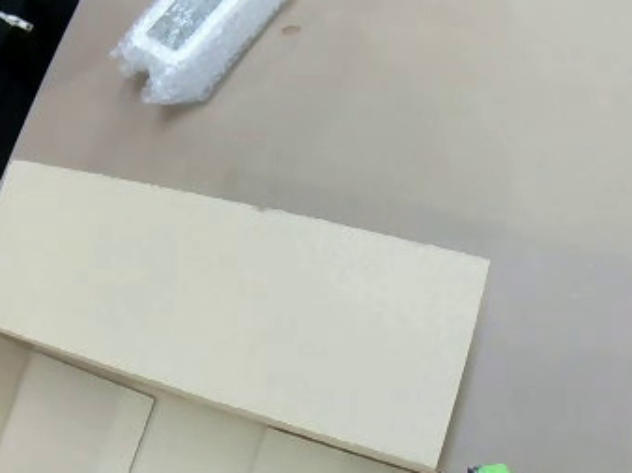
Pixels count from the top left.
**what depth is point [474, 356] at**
approx. 0.474 metres

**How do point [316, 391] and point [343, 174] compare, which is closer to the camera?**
point [316, 391]

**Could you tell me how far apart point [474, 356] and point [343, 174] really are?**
approx. 0.175 metres

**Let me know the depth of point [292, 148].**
approx. 0.553 metres

